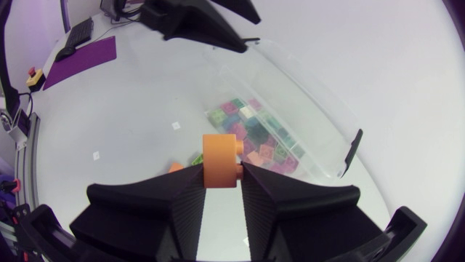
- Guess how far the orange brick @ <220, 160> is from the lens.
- 0.09 metres
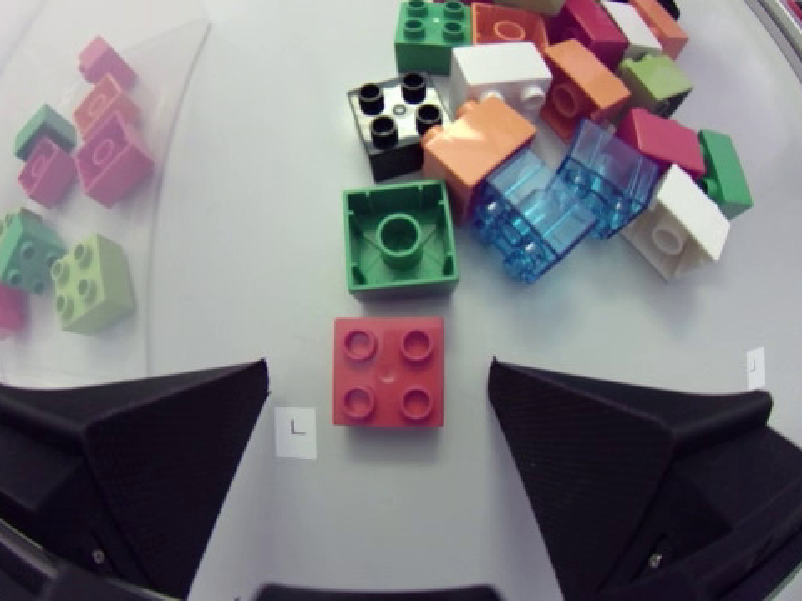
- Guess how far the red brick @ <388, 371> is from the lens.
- 0.10 metres
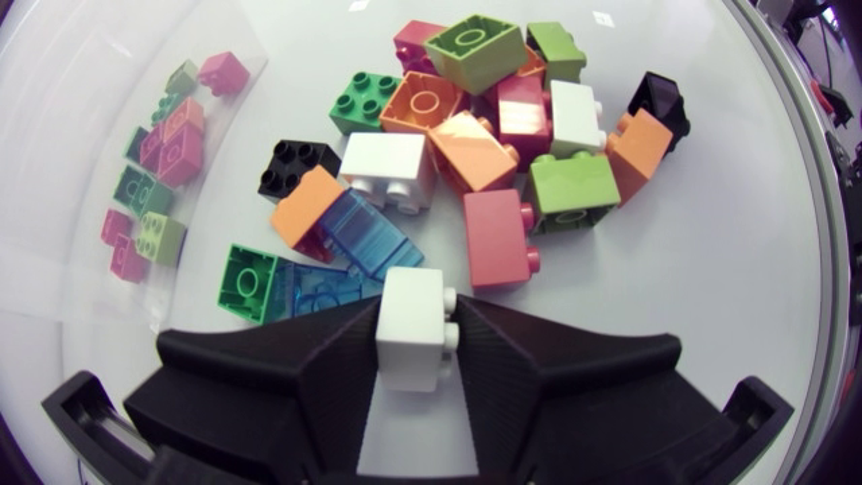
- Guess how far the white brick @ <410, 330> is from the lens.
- 0.09 metres
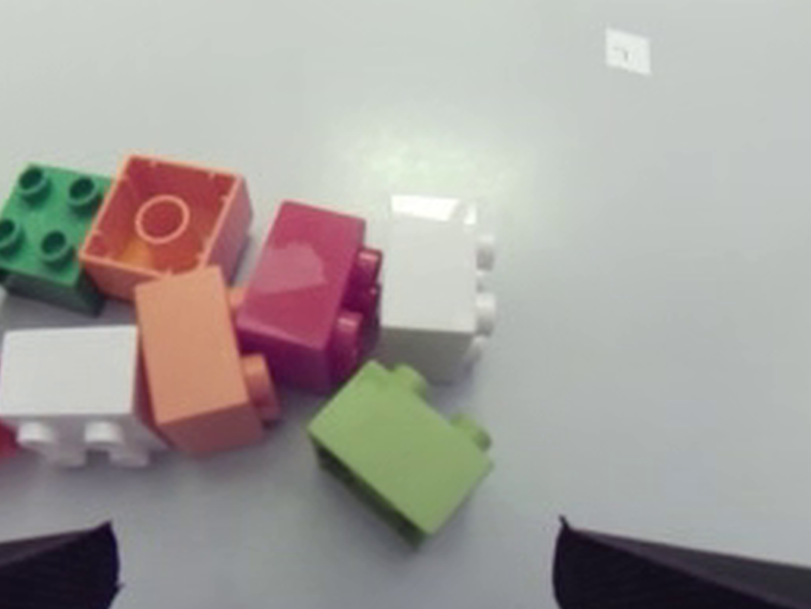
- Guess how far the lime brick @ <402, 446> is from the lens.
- 0.13 metres
